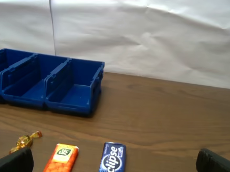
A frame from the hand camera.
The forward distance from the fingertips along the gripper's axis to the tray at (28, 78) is 341 mm.
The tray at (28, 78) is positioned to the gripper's left.
